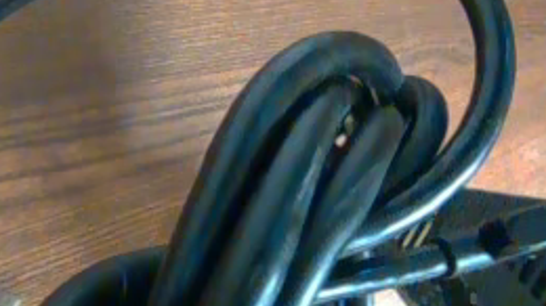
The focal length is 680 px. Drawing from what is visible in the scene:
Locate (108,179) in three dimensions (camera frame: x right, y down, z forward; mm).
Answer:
(-69, 11, 280)

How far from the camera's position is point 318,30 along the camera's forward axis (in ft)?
1.35

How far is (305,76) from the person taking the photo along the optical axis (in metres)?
0.10

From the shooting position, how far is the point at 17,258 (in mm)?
241

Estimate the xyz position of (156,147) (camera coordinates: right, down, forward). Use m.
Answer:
(-0.052, -0.002, 0.303)

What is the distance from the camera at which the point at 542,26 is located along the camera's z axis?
0.66 metres

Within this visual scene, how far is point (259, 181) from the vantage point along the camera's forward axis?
0.09 meters

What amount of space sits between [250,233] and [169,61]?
24.1 cm

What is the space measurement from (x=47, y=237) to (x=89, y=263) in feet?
0.07

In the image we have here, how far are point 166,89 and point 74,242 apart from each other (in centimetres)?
8.8

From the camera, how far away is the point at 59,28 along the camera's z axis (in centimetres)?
27.4

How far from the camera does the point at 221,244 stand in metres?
0.09

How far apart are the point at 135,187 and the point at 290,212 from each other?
0.21 m

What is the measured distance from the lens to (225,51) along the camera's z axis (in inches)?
13.73

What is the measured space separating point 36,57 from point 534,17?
50.3 centimetres

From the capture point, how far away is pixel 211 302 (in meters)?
0.08

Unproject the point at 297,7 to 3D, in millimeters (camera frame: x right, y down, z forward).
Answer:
(11, -80, 400)
